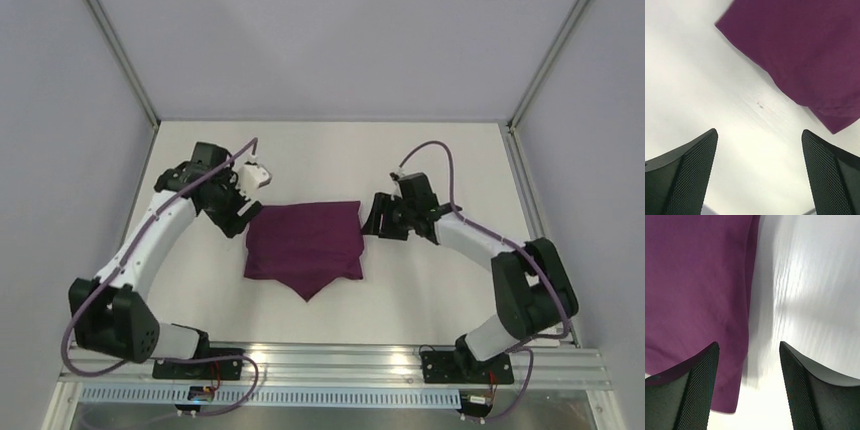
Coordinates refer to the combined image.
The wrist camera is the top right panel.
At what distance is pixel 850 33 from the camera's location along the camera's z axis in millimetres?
178

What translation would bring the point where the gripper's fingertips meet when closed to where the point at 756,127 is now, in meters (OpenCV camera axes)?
(0.002, 0.014, 0.163)

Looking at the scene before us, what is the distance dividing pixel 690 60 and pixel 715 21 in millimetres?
75

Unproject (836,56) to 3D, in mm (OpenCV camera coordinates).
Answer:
(93, -57, 189)

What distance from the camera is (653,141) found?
14.87 inches

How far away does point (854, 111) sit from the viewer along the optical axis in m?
0.205

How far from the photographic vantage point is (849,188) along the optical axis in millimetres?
66

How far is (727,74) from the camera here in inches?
11.24

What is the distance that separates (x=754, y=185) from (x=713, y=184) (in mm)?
95

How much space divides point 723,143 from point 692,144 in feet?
0.786

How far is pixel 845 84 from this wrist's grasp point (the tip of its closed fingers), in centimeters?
12.0

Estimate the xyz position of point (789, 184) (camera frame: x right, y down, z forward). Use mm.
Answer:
(74, 155, 346)

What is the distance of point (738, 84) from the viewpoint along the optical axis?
28.8cm

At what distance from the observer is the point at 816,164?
10.4 cm

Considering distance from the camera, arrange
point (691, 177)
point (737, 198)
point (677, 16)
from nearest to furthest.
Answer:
point (691, 177) < point (677, 16) < point (737, 198)

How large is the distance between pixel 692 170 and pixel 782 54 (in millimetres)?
162

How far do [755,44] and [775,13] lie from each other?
4.2 cm

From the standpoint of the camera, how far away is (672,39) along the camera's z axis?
282mm

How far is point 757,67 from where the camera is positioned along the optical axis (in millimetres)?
271

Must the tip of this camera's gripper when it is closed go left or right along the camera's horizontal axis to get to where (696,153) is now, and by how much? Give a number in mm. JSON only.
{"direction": "left", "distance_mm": 37}

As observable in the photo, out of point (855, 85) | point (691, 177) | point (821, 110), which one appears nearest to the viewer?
point (691, 177)

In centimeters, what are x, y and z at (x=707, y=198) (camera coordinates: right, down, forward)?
(-10.5, 21.4, 41.3)

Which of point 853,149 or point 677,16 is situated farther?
point 853,149

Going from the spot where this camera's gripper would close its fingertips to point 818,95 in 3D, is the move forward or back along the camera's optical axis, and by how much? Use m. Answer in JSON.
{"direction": "forward", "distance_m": 0.057}

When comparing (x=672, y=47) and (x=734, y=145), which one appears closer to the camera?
(x=672, y=47)

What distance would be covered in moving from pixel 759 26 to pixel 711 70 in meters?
0.116

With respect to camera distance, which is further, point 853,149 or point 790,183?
point 790,183
